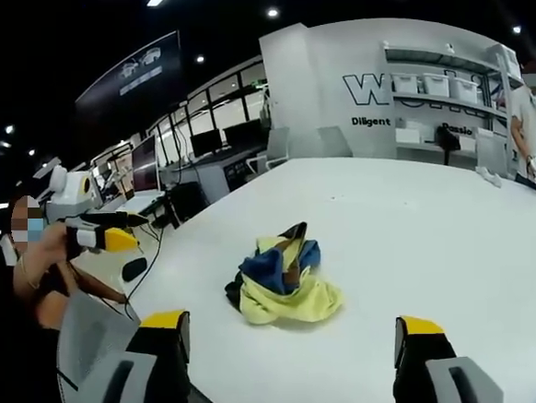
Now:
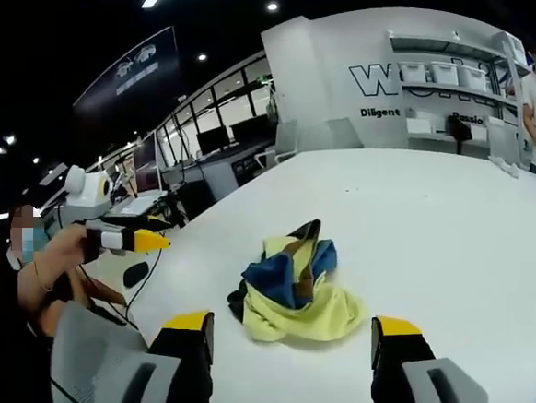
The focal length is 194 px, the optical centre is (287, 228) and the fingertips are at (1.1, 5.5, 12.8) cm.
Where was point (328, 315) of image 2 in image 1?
[312, 300]
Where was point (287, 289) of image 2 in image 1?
[278, 278]
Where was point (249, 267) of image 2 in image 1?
[245, 261]
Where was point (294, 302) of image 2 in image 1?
[284, 289]
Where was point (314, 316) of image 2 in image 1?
[300, 301]
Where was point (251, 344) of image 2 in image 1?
[247, 327]
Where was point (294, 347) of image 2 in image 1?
[283, 328]
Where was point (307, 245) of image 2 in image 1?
[294, 244]
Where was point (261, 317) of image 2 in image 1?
[255, 302]
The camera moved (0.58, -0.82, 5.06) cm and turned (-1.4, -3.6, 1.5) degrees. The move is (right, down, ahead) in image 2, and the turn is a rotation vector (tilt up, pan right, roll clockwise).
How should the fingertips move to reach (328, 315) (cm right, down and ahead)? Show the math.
Match in image 1: (312, 300)
Lens distortion: too large to triangulate
Depth ~ 20.6 cm
Right of the camera ~ 4.7 cm
Down from the camera ~ 10.1 cm
From the fingertips = (right, down, depth) - fingertips = (4.7, 10.1, 20.6) - (1.1, 5.5, 12.8) = (3.6, 4.6, 7.8) cm
If I closed now, would that point be between the fingertips? no
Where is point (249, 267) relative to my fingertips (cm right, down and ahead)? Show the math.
Match in image 1: (245, 261)
Lens distortion: too large to triangulate
Depth ~ 27.7 cm
Right of the camera ~ -5.7 cm
Down from the camera ~ 5.8 cm
From the fingertips = (right, down, depth) - fingertips = (-5.7, 5.8, 27.7) - (1.1, 5.5, 12.8) = (-6.8, 0.3, 14.9) cm
If I closed now, would that point be between the fingertips? no
